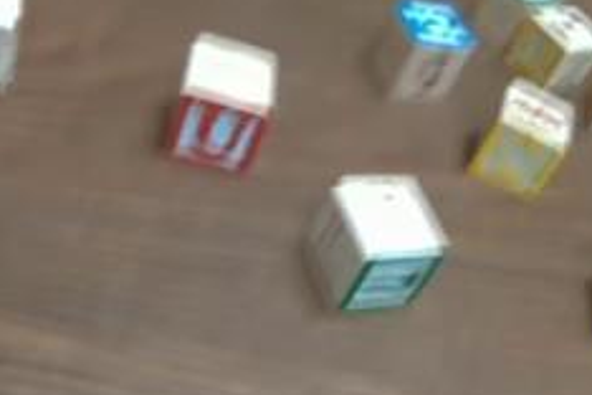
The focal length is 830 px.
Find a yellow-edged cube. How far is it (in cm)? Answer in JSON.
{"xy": [530, 137], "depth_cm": 32.8}
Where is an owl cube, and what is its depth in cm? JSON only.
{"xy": [226, 105], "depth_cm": 26.8}
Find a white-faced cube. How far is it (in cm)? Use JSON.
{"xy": [428, 41], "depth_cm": 34.4}
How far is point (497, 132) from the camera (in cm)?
33.0
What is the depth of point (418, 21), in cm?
35.2
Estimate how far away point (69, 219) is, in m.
0.248
